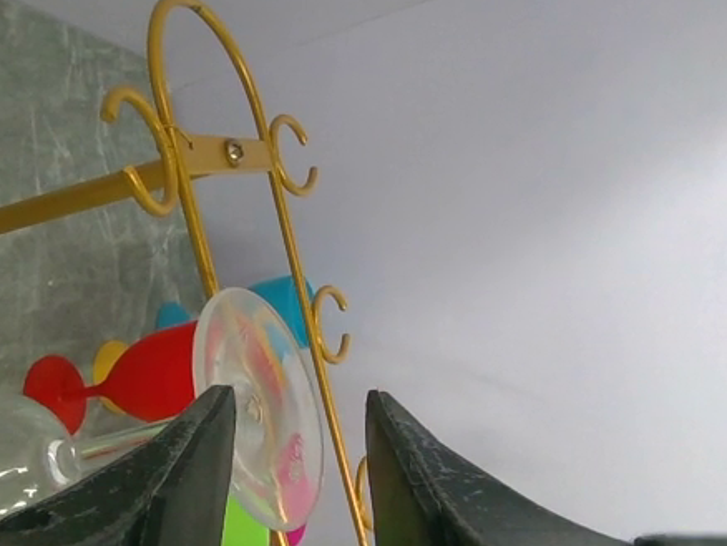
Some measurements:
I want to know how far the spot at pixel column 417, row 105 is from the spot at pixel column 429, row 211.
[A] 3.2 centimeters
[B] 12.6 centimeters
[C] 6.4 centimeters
[B] 12.6 centimeters
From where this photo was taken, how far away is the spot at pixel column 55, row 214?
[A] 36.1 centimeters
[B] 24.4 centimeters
[B] 24.4 centimeters
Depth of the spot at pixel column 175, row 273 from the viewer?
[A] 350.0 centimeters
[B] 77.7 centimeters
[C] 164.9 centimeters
[B] 77.7 centimeters
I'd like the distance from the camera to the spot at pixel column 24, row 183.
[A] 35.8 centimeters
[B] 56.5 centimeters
[B] 56.5 centimeters
